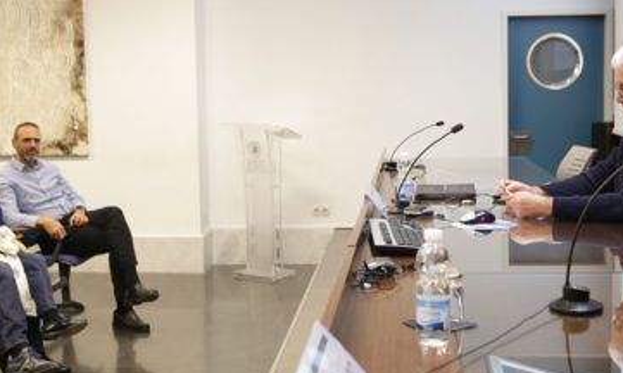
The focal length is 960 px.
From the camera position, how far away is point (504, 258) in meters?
2.73

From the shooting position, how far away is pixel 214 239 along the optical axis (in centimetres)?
737

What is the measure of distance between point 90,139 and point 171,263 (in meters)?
1.09

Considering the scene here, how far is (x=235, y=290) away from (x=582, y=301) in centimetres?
437

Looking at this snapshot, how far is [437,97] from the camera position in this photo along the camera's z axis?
721cm

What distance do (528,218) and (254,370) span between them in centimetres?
154

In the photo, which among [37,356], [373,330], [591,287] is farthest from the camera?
[37,356]

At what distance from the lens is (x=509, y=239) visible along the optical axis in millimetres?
3073

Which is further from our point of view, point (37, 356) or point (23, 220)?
point (23, 220)

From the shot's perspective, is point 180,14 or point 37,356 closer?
point 37,356

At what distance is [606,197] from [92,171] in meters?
4.81

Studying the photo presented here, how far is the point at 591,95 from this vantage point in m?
7.19

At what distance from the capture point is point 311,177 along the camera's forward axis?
7335 mm

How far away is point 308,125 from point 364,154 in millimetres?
483

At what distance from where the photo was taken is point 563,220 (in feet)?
11.2

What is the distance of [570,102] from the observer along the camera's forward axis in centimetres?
722

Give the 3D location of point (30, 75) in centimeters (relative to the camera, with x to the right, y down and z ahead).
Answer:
(-204, -80, 713)

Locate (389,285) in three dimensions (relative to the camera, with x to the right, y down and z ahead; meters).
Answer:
(0.19, 0.24, 2.35)

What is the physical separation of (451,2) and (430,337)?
5582 mm

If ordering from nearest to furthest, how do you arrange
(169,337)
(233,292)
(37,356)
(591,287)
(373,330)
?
(373,330) < (591,287) < (37,356) < (169,337) < (233,292)

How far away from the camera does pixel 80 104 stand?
23.3 feet

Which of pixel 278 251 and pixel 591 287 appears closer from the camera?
pixel 591 287

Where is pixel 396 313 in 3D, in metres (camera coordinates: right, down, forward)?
(0.18, 0.27, 2.05)
